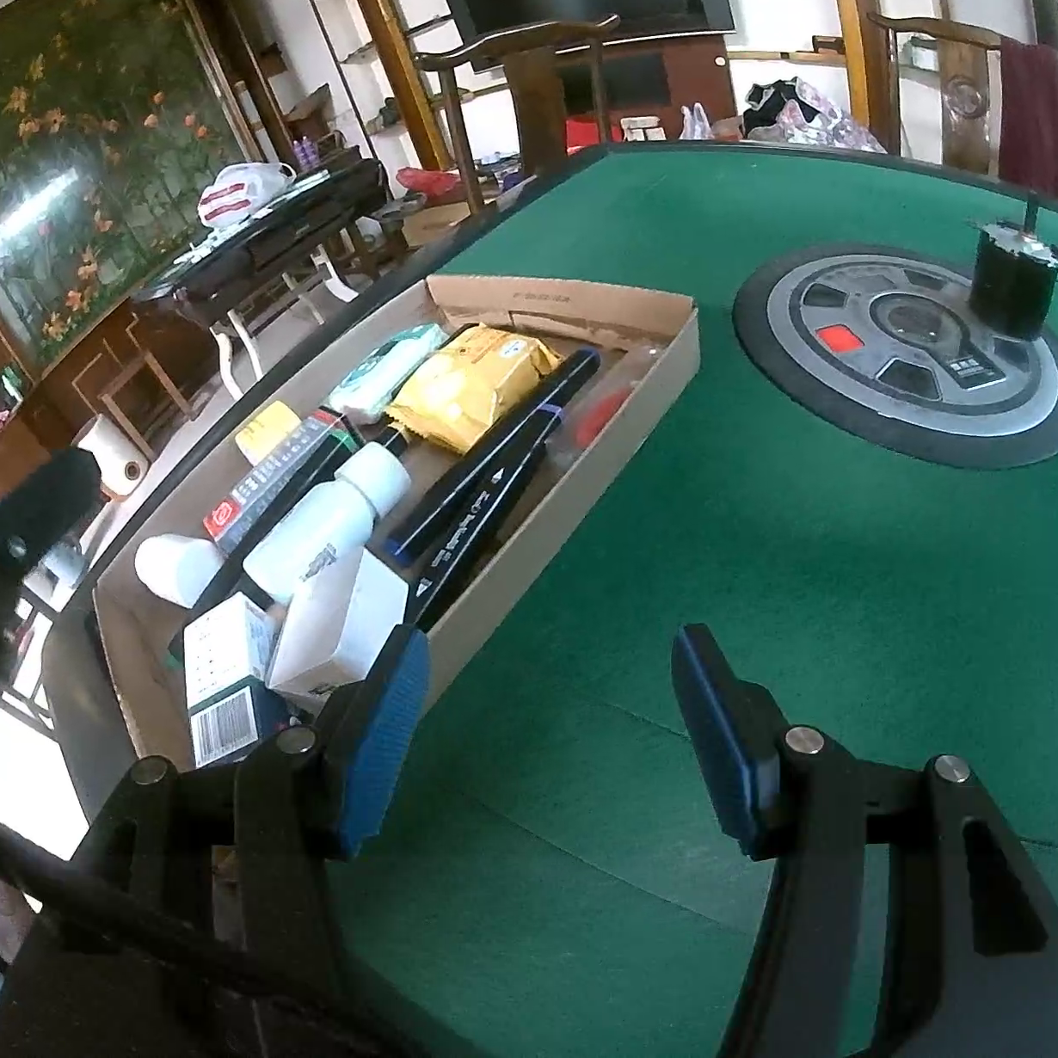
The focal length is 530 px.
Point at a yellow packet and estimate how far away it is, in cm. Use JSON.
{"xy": [471, 383], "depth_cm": 24.8}
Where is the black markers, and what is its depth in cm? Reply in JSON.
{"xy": [496, 478], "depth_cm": 21.4}
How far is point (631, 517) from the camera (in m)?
0.21
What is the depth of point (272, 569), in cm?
18.7
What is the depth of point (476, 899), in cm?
12.9
